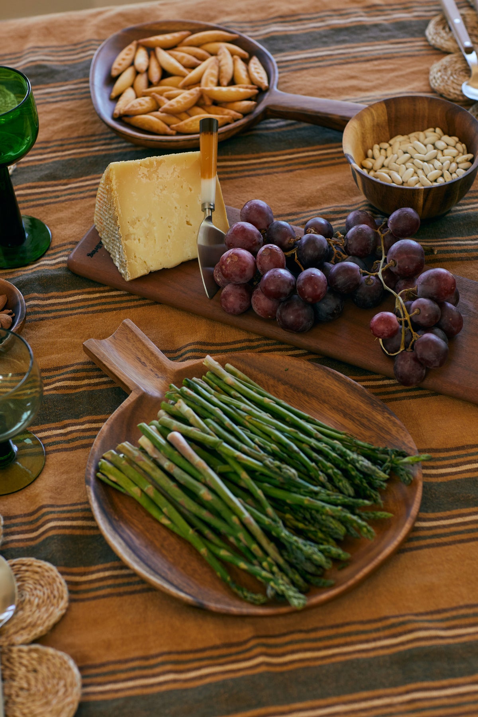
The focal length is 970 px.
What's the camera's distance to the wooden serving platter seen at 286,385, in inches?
32.2 inches or so.

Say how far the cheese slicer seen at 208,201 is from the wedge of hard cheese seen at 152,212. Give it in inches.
That's roughly 2.1 inches.

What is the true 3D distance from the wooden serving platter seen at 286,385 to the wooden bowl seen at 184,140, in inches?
Somewhere around 12.3 inches.

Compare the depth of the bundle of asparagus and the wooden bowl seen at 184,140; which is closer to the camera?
The nearer one is the bundle of asparagus.

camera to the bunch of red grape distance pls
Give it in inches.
Somewhere near 32.8 inches.

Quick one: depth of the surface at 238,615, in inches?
Depth: 27.2 inches.

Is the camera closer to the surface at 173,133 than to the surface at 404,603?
nope

